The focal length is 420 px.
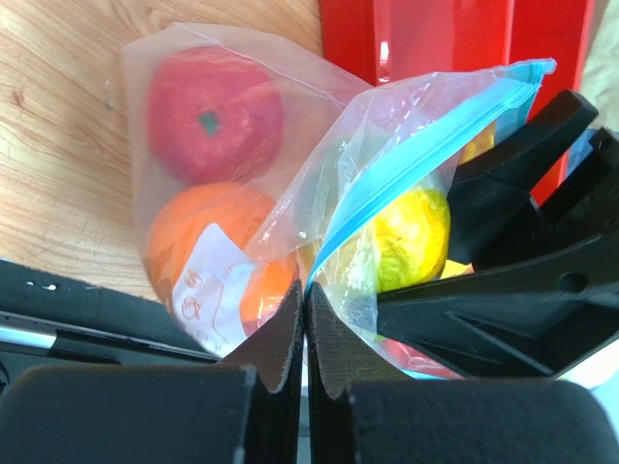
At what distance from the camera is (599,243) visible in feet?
0.464

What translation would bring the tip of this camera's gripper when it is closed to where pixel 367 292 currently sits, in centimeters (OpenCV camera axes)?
(2.4, 0.3, 1.4)

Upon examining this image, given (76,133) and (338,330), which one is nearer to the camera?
(338,330)

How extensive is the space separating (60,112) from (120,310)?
0.143 metres

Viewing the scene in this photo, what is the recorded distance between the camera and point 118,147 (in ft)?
0.858

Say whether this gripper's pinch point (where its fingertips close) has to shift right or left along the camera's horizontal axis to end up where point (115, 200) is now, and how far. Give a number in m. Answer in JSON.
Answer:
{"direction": "left", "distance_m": 0.125}

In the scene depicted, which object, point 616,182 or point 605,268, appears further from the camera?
point 616,182

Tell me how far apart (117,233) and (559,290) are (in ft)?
0.830

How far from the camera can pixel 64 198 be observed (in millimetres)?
252

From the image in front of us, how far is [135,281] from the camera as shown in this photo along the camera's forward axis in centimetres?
29.4

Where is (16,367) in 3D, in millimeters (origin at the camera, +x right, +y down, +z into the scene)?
(-179, 83, 252)

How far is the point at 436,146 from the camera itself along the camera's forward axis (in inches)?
5.98

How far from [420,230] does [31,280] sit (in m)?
0.246

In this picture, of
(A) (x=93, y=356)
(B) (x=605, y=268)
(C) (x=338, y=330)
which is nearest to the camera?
(C) (x=338, y=330)

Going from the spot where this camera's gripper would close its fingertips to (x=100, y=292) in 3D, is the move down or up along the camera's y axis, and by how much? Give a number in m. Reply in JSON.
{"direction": "down", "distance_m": 0.022}

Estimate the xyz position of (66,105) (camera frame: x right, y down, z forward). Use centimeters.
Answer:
(-13.9, -7.3, 23.8)

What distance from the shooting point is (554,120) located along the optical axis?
0.603 ft

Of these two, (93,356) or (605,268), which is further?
(93,356)

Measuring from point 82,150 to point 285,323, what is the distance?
208mm

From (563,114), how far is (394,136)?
0.086 m

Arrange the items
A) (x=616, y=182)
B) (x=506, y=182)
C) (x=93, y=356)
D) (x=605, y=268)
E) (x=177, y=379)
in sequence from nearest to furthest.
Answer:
(x=177, y=379) < (x=605, y=268) < (x=616, y=182) < (x=506, y=182) < (x=93, y=356)

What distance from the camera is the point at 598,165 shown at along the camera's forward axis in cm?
18.3

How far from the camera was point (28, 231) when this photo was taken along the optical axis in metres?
0.245

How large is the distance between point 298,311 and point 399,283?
0.070 m

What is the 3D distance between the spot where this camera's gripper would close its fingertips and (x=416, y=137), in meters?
0.067

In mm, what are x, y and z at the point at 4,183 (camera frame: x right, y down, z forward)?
(-171, -27, 232)

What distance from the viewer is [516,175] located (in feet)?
0.630
